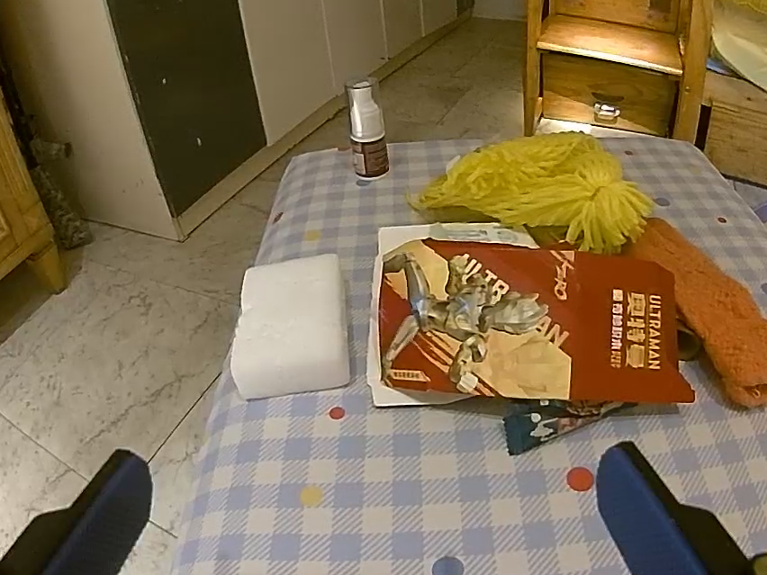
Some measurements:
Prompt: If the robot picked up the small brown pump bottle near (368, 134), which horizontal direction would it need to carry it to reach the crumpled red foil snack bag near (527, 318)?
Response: right

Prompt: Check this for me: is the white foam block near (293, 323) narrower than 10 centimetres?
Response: yes

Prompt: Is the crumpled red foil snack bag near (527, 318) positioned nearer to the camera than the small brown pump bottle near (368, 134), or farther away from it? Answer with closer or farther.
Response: closer

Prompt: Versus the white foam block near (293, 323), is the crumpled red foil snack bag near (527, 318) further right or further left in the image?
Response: right

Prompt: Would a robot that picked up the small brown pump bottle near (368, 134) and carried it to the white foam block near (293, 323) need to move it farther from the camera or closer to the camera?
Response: closer

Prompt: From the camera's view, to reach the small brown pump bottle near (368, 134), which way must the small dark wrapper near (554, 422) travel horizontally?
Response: left

